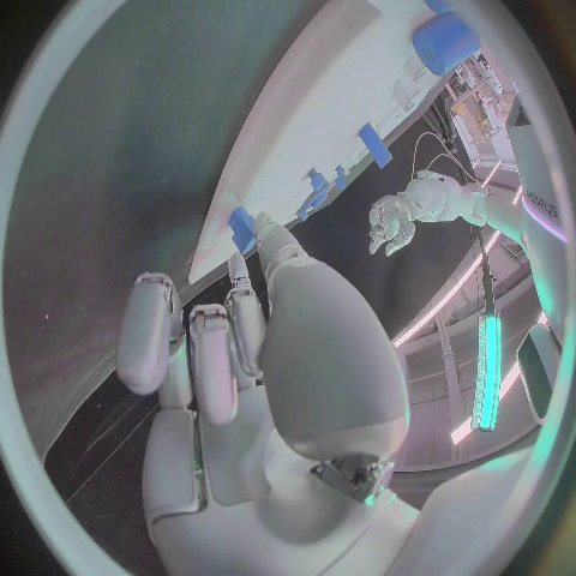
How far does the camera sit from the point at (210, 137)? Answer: Depth: 5.1 centimeters.
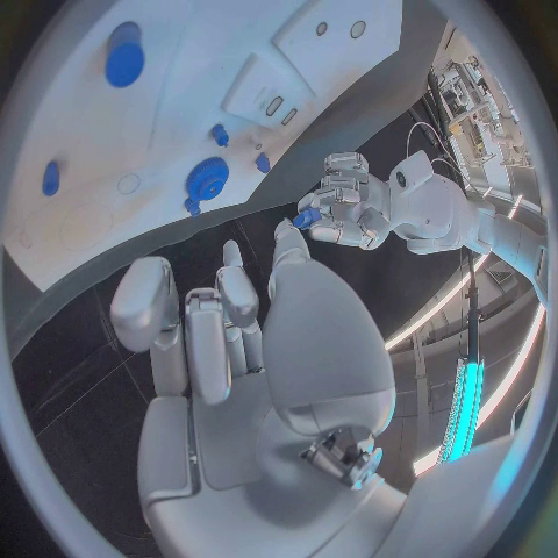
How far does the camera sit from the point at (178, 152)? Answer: Depth: 12.1 centimeters.
